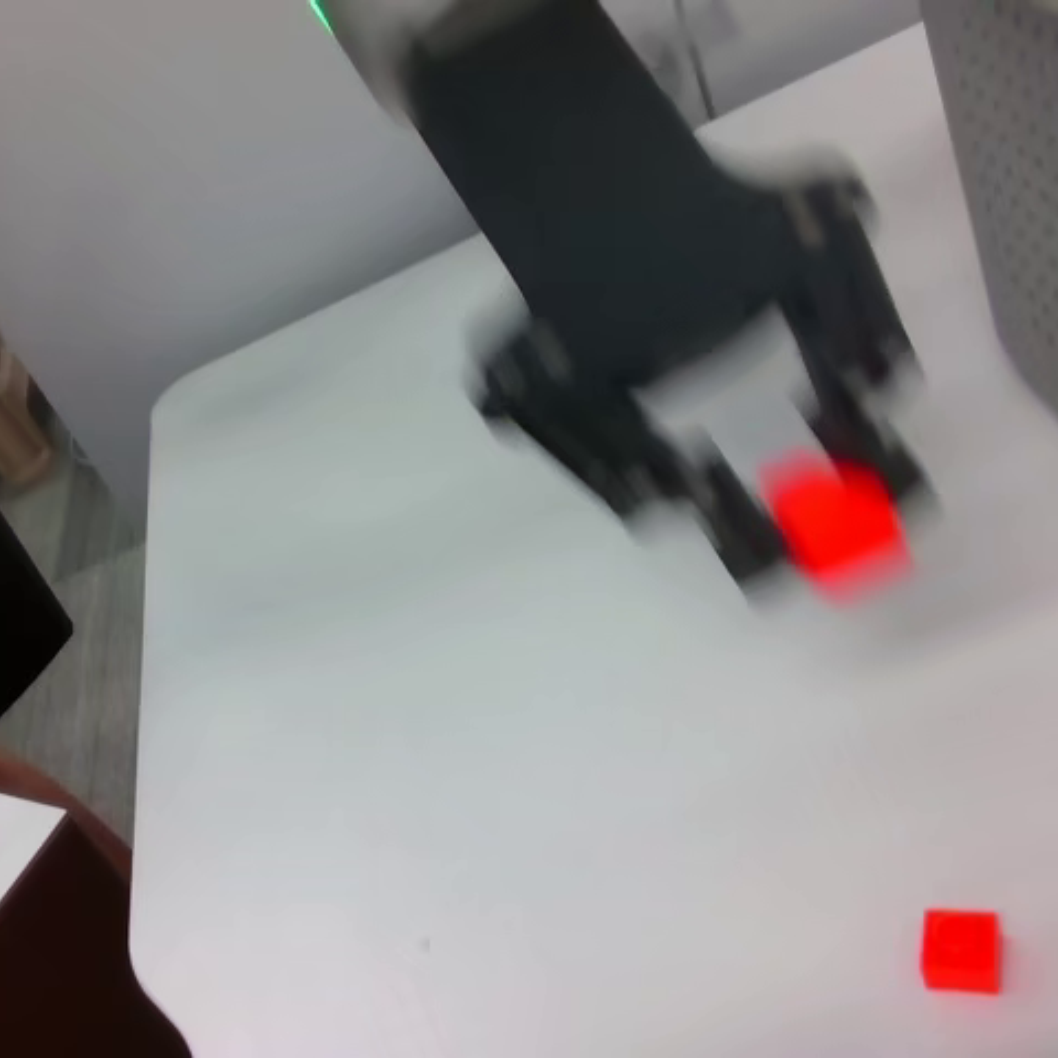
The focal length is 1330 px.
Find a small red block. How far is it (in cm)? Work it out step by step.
Location: (959, 937)
Endpoints: (959, 991), (964, 914)
Size in the image = sqrt((964 - 959)**2 + (991 - 914)**2) = 77 px
Actual size ~ 1.7 cm
Distance = focal length * actual size / size in the image = 1330 * 1.7 / 77 = 29.4 cm
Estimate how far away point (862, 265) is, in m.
0.328
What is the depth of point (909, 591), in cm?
39.0
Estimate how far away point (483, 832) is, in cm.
39.2
